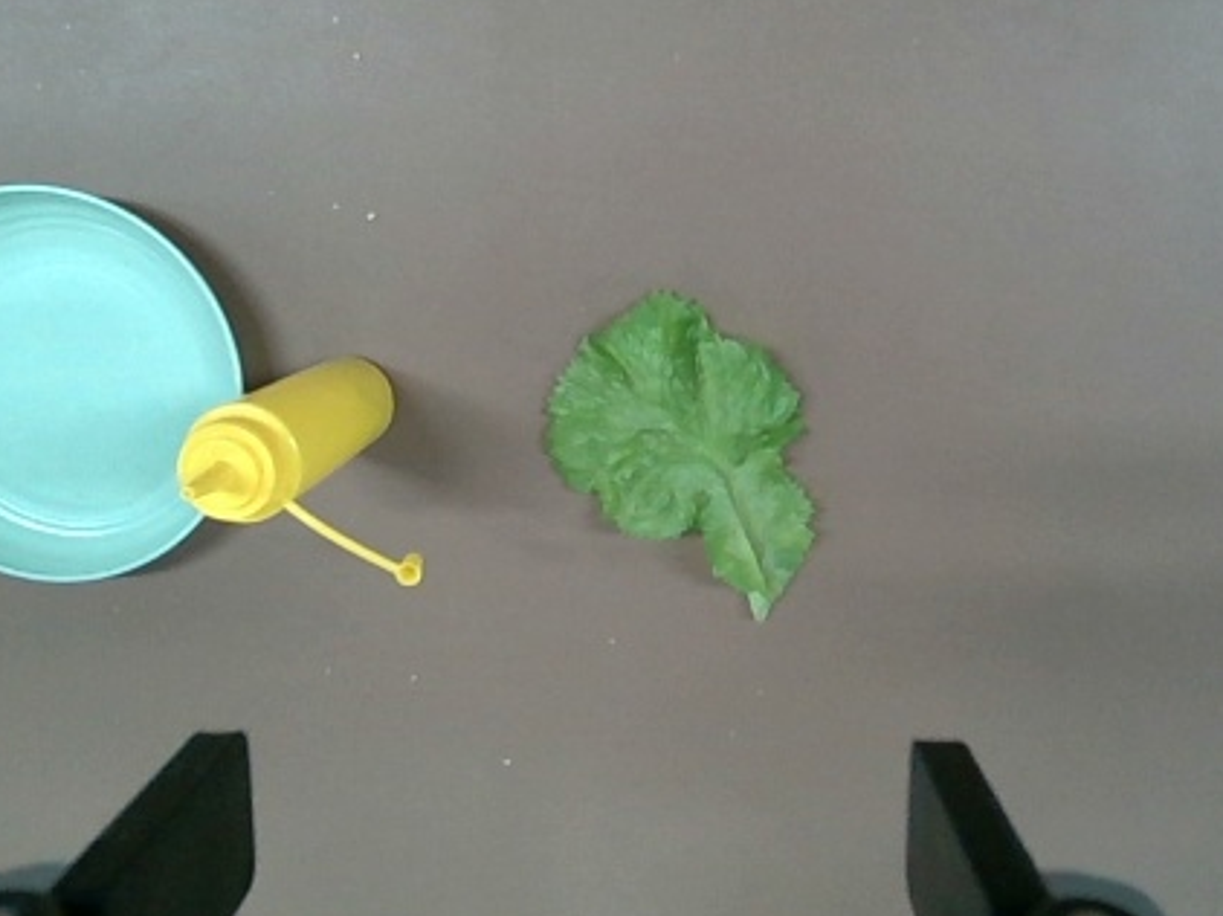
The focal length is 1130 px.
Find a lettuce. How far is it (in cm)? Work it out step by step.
Pixel: (682, 439)
Edge pixels: (571, 358), (816, 522)
Size in pixels = sqrt((816 - 571)^2 + (522 - 358)^2) = 295 px
Physical size: about 14.7 cm
Distance from the camera = focal length * physical size / size in pixels = 1130 * 14.7 / 295 = 56.3 cm
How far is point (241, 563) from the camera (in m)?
0.584
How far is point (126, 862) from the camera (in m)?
0.116
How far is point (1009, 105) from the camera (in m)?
0.534
